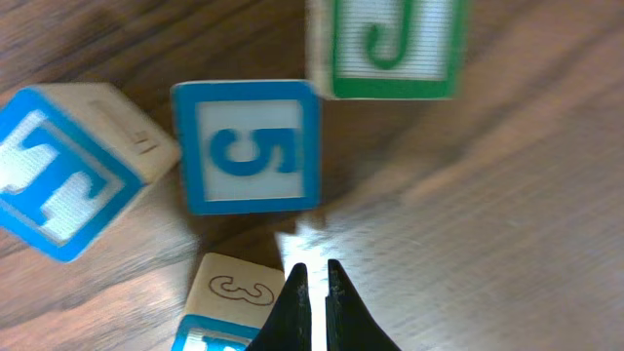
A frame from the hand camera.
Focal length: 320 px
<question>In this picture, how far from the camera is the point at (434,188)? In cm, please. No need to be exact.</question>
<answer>11</answer>
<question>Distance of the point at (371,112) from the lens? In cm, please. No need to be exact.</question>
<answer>10</answer>
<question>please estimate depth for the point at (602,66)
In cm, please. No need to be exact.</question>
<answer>11</answer>
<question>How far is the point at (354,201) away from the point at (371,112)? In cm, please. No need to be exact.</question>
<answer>3</answer>
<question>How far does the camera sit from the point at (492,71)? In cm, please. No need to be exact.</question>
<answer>10</answer>
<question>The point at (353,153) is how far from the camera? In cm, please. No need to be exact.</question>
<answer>11</answer>
